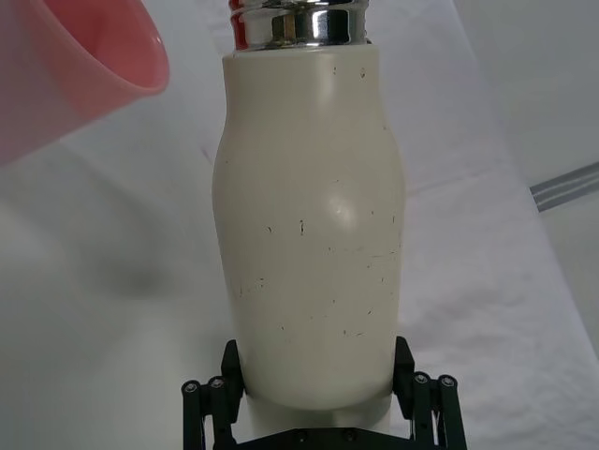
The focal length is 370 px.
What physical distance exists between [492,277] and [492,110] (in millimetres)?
233

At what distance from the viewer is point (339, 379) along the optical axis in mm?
133

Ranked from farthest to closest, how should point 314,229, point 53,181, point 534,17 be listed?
point 534,17 > point 53,181 > point 314,229

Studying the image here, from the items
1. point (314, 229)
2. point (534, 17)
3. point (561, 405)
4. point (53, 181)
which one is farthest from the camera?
point (534, 17)

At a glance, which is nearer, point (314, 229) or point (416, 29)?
point (314, 229)

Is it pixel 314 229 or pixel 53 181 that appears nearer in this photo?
pixel 314 229

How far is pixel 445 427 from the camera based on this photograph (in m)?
0.129

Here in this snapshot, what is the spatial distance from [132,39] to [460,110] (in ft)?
1.483

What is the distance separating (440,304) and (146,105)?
46.6 centimetres

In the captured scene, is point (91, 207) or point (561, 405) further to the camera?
point (561, 405)

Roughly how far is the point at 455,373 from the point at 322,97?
1.898 ft

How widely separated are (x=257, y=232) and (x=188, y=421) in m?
0.078

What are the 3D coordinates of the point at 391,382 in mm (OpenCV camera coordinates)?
(37, 62, 150)

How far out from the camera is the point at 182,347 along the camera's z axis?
0.224m

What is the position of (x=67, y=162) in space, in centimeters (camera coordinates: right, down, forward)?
(-12.9, -3.7, 20.0)

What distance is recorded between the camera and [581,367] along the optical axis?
52.3cm

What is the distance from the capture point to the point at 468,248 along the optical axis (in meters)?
0.524

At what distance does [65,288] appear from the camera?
17.0 cm

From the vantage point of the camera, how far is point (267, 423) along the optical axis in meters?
0.147

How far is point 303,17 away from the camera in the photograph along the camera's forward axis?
0.310 feet

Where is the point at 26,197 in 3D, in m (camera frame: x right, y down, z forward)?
(-0.128, -0.016, 0.170)

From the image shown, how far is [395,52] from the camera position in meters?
0.503

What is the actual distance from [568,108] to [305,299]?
765 mm
